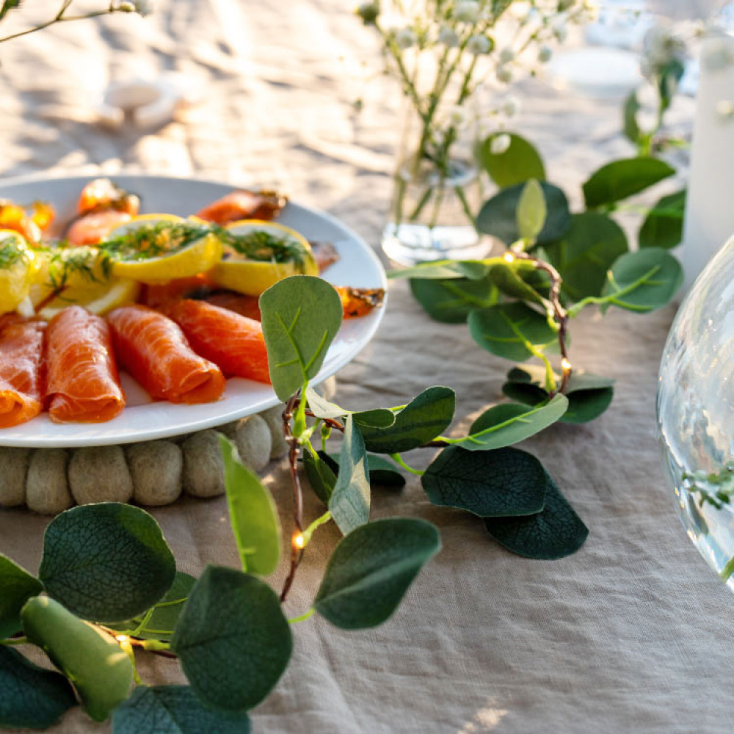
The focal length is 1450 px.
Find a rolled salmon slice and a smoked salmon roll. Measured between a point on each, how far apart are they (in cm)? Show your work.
Rolled salmon slice: pixel (163, 357), depth ~ 64.9 cm
Smoked salmon roll: pixel (81, 369), depth ~ 63.7 cm
Offset across the image ~ 3.5 cm
Depth offset = 64.9 - 63.7 = 1.2 cm
Straight-line distance = sqrt(offset across the image**2 + depth offset**2) = sqrt(3.5**2 + 1.2**2) = 3.7 cm
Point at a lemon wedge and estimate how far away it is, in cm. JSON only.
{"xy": [161, 248], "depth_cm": 72.0}
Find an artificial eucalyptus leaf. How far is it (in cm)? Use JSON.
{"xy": [233, 639], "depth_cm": 50.4}
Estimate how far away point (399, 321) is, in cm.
81.4
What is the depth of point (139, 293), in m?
0.734
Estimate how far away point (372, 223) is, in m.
0.919
